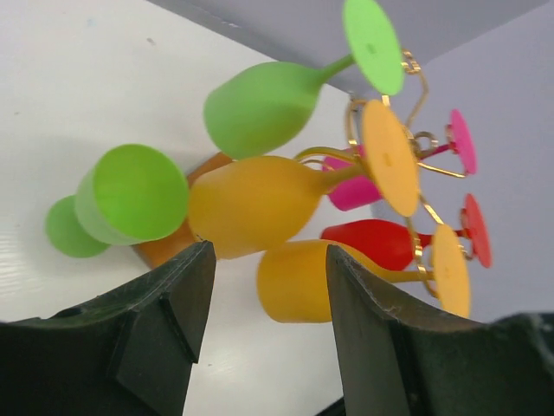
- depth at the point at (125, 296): 8.6 cm.
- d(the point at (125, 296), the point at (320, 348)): 61.0 cm.
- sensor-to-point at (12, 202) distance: 35.1 cm.
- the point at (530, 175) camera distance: 72.0 cm.
